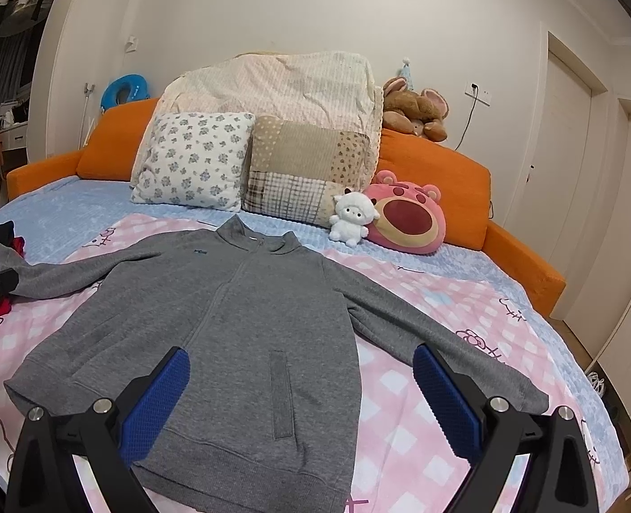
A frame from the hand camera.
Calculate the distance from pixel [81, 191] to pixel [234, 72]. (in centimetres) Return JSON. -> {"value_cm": 86.9}
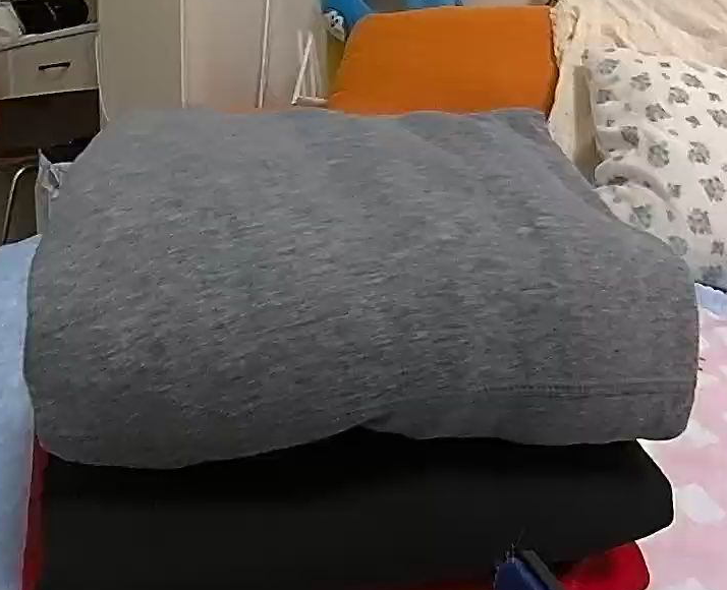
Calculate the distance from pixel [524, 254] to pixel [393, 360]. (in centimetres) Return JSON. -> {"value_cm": 6.3}
